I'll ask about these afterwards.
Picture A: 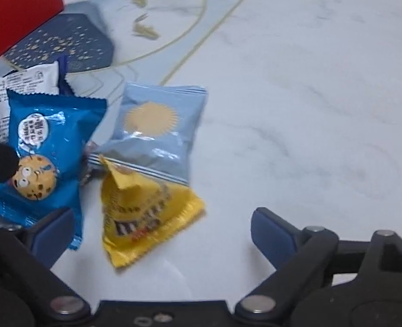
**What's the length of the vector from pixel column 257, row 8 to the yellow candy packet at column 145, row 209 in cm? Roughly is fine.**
I get 26 cm.

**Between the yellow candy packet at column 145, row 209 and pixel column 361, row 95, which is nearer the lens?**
The yellow candy packet at column 145, row 209 is in front.

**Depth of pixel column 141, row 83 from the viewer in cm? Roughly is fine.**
Looks like 24 cm.

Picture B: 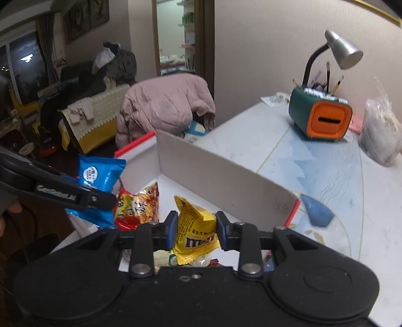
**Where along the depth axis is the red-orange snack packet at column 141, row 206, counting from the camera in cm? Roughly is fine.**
The camera is 26 cm from the red-orange snack packet at column 141, row 206.

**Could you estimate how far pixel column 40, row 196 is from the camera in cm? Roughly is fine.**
The depth is 11 cm.

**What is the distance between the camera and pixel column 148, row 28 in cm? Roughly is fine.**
150 cm, roughly.

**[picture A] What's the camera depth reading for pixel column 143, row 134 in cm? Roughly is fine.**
I'd say 19 cm.

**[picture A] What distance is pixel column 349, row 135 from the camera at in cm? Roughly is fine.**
That's 22 cm.

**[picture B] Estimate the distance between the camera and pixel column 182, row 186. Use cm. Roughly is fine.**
38 cm.

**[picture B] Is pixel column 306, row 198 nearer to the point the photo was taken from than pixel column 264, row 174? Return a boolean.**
True

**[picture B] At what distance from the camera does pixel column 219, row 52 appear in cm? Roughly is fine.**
Its depth is about 104 cm.

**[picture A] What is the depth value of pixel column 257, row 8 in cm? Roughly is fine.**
Its depth is about 32 cm.

